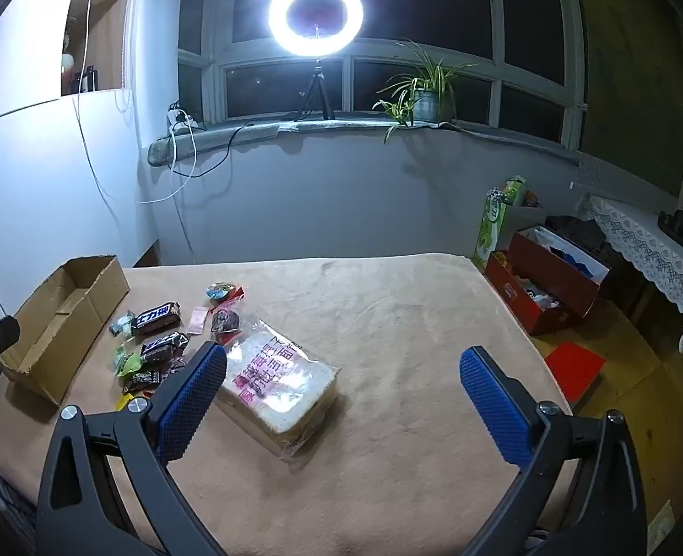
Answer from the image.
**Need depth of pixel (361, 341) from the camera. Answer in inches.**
Roughly 12.3 in.

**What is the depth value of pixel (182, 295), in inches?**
Roughly 14.6 in.

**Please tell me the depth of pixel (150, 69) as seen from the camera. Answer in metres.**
Roughly 0.569 m.

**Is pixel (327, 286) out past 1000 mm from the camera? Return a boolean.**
False

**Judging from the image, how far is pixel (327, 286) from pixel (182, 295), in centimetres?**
Roughly 21.7 cm.

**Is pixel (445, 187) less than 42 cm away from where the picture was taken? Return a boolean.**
False

